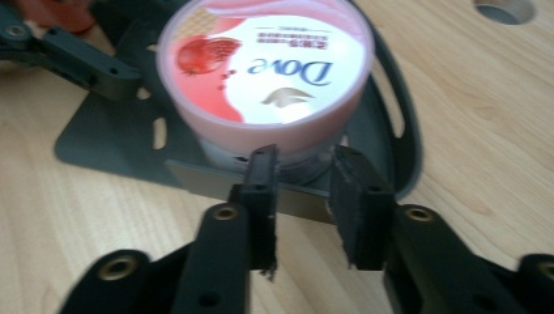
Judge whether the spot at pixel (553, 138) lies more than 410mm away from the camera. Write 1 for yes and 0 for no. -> 0
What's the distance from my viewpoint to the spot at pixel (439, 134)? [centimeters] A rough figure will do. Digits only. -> 19
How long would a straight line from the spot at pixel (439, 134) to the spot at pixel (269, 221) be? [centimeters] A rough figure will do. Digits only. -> 16
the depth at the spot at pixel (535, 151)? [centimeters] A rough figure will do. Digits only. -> 18
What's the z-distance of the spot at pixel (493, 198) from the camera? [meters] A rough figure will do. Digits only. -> 0.17
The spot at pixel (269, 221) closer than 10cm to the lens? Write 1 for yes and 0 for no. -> 1
